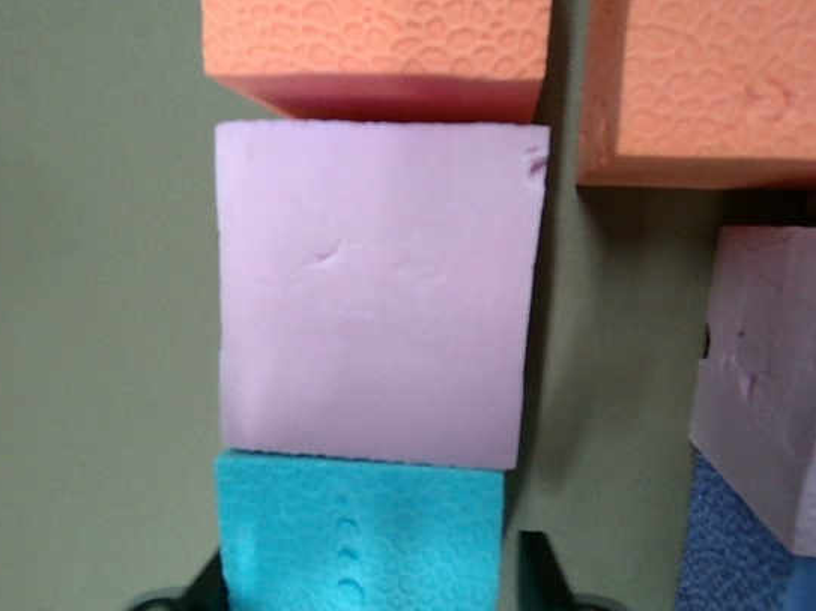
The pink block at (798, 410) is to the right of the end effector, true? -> Yes
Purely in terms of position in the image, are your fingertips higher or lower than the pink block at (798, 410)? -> Lower
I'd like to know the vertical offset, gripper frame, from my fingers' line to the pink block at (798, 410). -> Up 5.6 cm
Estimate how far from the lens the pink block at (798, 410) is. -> 11.1 cm
